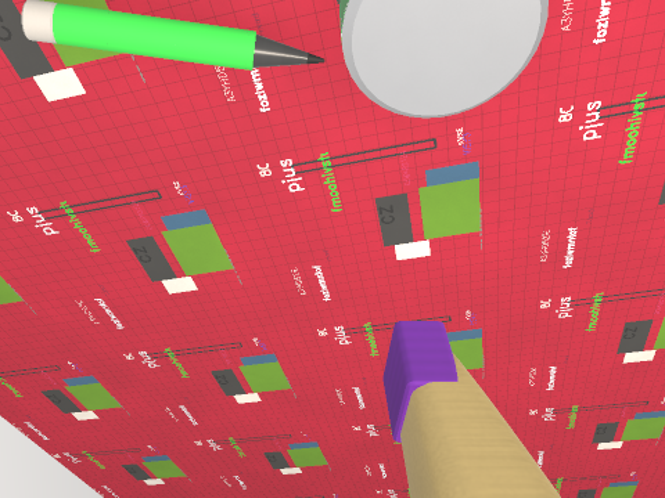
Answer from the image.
[request] Please report the distance between the lens and pixel (626, 219). I need it in mm.
[reply] 377
[request] Which of these two is further from the camera: the marker at (155, 36), pixel (391, 489)?
[reply] pixel (391, 489)
[request] How far back from the lens is the can at (438, 50)? I need it in mm.
[reply] 251
[request] Of the two, pixel (125, 473) and pixel (299, 403), which is closest to the camera?
[reply] pixel (299, 403)
[request] If I'm looking through this camera, how far away is pixel (29, 382)? I need it in mm.
[reply] 505
[request] What is the direct line distance between the can at (438, 50) and pixel (391, 489)? I need it in mm.
[reply] 574
[request] How far is pixel (485, 350) from the marker at (155, 36)? I need it in mm.
[reply] 352
